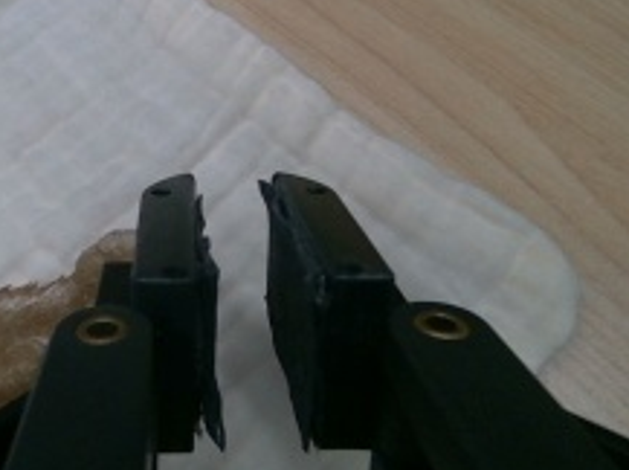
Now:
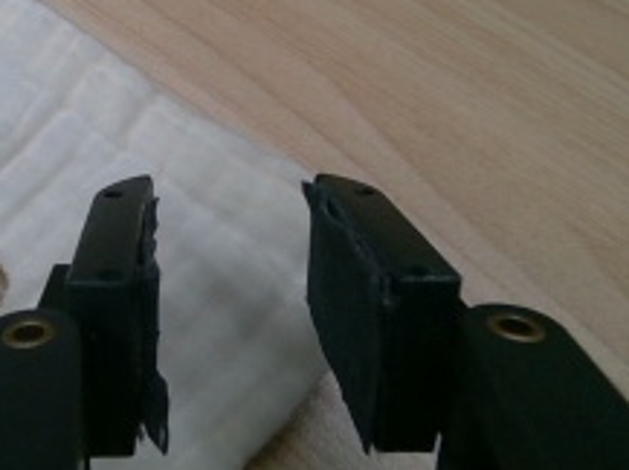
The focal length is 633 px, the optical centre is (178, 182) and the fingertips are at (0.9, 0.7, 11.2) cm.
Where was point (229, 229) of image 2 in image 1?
[409, 250]
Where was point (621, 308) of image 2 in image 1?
out of view
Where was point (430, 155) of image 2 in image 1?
[617, 189]
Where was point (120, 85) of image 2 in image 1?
[302, 99]
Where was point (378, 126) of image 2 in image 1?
[561, 155]
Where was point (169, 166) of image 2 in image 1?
[351, 183]
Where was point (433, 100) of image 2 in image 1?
[620, 131]
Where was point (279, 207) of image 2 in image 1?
[464, 231]
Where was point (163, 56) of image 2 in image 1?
[341, 71]
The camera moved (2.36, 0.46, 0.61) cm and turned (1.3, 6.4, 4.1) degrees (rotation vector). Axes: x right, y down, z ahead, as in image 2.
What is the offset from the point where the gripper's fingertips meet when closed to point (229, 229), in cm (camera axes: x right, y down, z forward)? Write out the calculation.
In image 1: (409, 250)
Lens distortion: small
Corrected for the turn = (409, 250) rotated by (-1.3, -6.4, -4.1) degrees = (337, 248)
Parallax in x = 337 - 229 = 108 px
Pixels from centre = 337 - 178 = 159 px
Depth = (focal length × move right - pixels from centre × move ahead) / parallax = (633 × 2.36 - 159 × 0.61) / 108 = (1493.88 - 96.99) / 108 = 1396.89 / 108 = 12.9 cm
Right of the camera = (x - centre x) × depth / focal length = (229 - 178) × 12.9 / 633 = 1.0 cm
Down from the camera = (y - centre y) × depth / focal length = (229 - 182) × 12.9 / 633 = 1.0 cm
From the fingertips = (right, down, depth) - fingertips = (1.0, 1.0, 12.9) - (0.9, 0.7, 11.2) = (0.1, 0.3, 1.7) cm
Between the fingers? maybe
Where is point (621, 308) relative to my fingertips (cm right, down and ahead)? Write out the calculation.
In image 1: out of view, so can't triangulate
Estimated depth ≈ 12.2 cm
Right of the camera = (x - centre x) × depth / focal length = (621 - 178) × 12.2 / 633 = 8.5 cm
Down from the camera = (y - centre y) × depth / focal length = (308 - 182) × 12.2 / 633 = 2.4 cm
From the fingertips = (right, down, depth) - fingertips = (8.5, 2.4, 12.2) - (0.9, 0.7, 11.2) = (7.6, 1.7, 1.0) cm
Between the fingers? no
